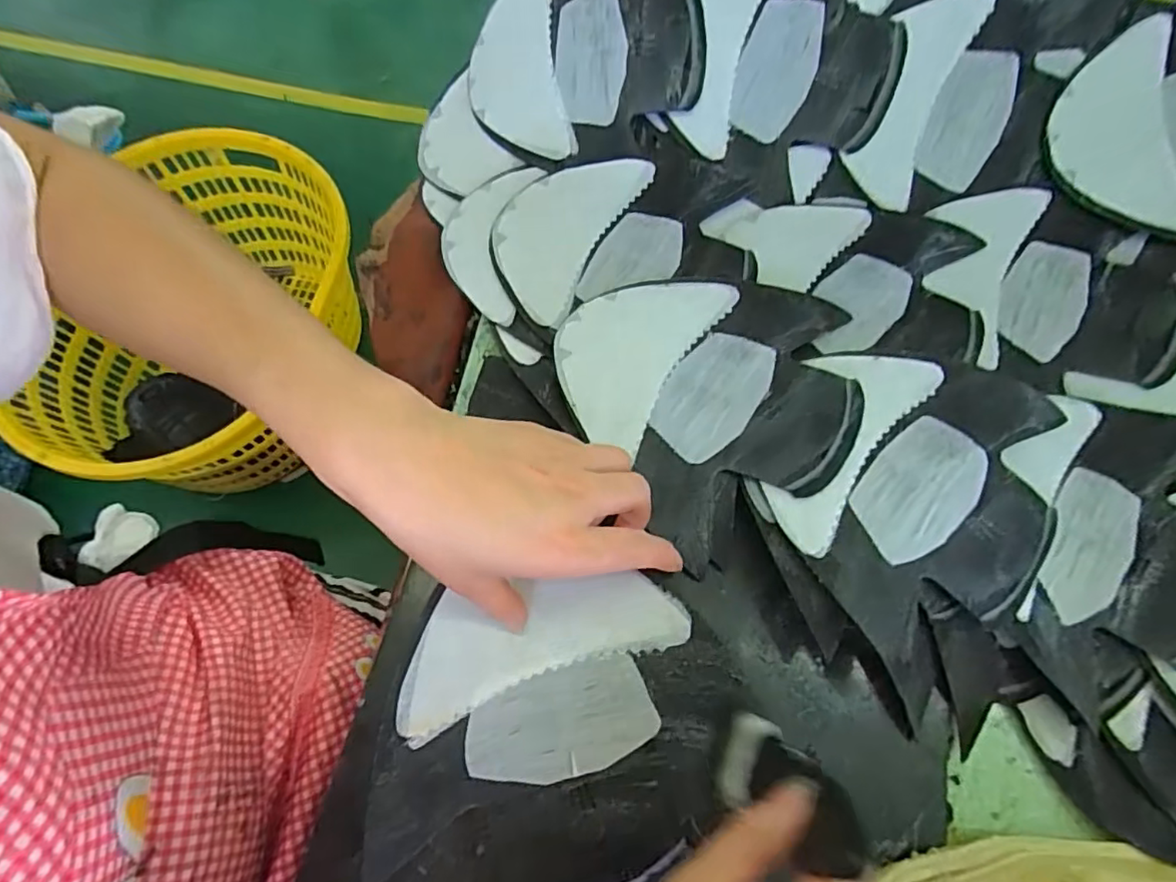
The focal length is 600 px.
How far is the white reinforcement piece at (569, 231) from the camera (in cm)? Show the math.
Edge pixels: (638, 159), (535, 323)
Real span ~ 13.3 cm
Span in pixels = sqrt((638 - 535)**2 + (323 - 159)**2) = 194 px
Depth = focal length * real span / span in pixels = 600 * 13.3 / 194 = 41.1 cm
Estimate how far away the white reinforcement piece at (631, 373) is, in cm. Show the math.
Edge pixels: (699, 282), (592, 442)
Real span ~ 12.0 cm
Span in pixels = sqrt((699 - 592)**2 + (442 - 282)**2) = 192 px
Depth = focal length * real span / span in pixels = 600 * 12.0 / 192 = 37.5 cm
